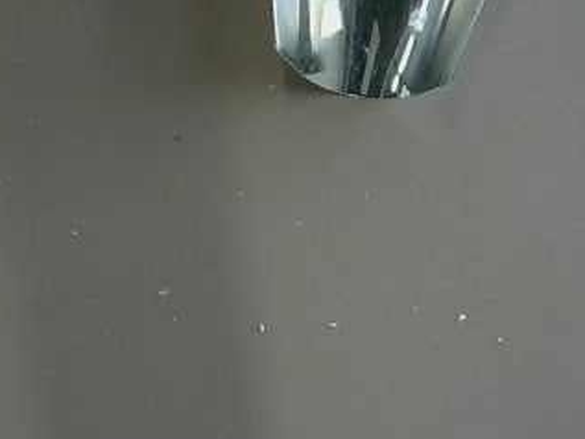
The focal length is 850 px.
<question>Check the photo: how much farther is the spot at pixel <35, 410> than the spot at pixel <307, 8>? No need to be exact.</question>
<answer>About 5cm.</answer>
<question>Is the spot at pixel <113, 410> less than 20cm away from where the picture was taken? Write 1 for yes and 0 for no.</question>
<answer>0</answer>
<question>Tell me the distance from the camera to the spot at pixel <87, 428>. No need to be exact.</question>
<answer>About 36cm.</answer>
